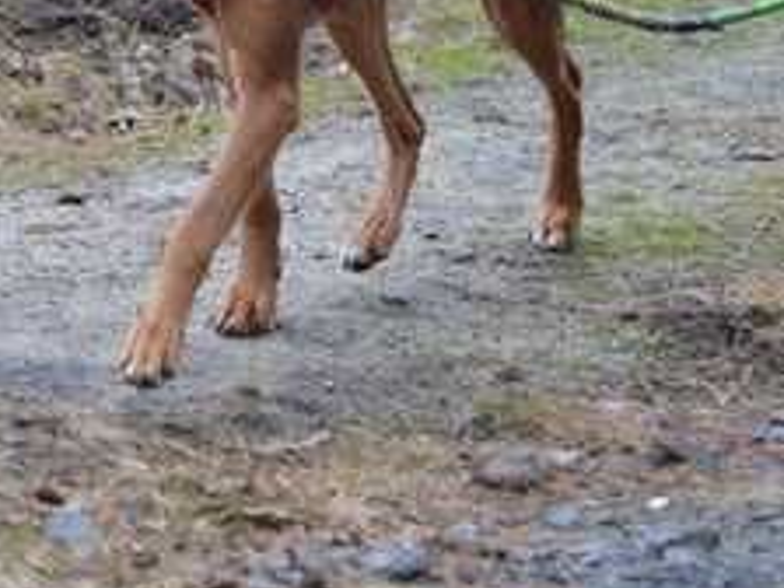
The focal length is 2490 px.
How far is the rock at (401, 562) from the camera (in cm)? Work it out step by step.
Edges: (366, 562), (430, 562)
Actual size ~ 12.7 cm
Apparent size = 430 - 366 = 64 px
Depth = focal length * actual size / apparent size = 2490 * 12.7 / 64 = 494.1 cm
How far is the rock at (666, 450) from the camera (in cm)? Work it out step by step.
Edges: (646, 454), (691, 454)
Actual size ~ 10.1 cm
Apparent size = 691 - 646 = 45 px
Depth = focal length * actual size / apparent size = 2490 * 10.1 / 45 = 558.9 cm
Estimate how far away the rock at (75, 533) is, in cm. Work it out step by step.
Edges: (53, 509), (94, 550)
Actual size ~ 11.6 cm
Apparent size = sqrt((94 - 53)**2 + (550 - 509)**2) = 58 px
Depth = focal length * actual size / apparent size = 2490 * 11.6 / 58 = 498.0 cm
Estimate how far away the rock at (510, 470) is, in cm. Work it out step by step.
Edges: (472, 467), (549, 473)
Actual size ~ 16.9 cm
Apparent size = sqrt((549 - 472)**2 + (473 - 467)**2) = 77 px
Depth = focal length * actual size / apparent size = 2490 * 16.9 / 77 = 546.5 cm
